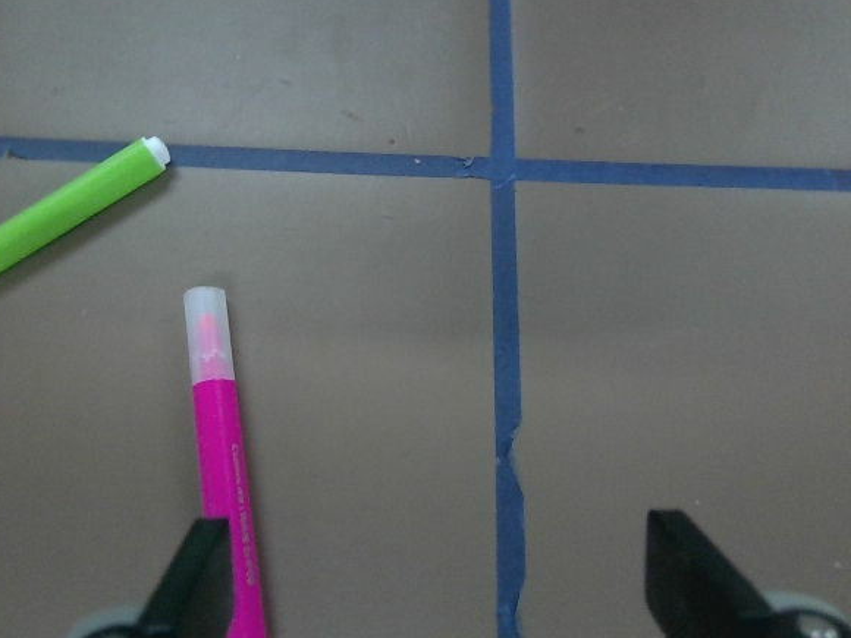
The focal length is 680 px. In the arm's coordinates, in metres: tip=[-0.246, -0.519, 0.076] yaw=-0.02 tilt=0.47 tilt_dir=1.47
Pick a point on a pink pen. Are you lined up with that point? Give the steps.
Pink pen: at (222, 477)
Spot straight below the gripper: (411, 534)
Gap right in the image ≈ -0.065 m
Gap up in the image ≈ 0.019 m
Image right, in the arm's axes = (cos(yaw), sin(yaw)) = (cos(-0.02), sin(-0.02)) = (1.000, -0.020)
Image up, in the arm's axes = (-sin(yaw), cos(yaw)) = (0.020, 1.000)
Move = gap right · image right + gap up · image up = -0.065 · (1.000, -0.020) + 0.019 · (0.020, 1.000) = (-0.065, 0.020) m
Target = tip + move = (-0.246, -0.519) + (-0.065, 0.020) = (-0.311, -0.499) m
Length of the move = √((-0.065)² + 0.020²) = 0.068 m
Lined up (within 0.02 m)? 0.068 ≥ 0.02, so no
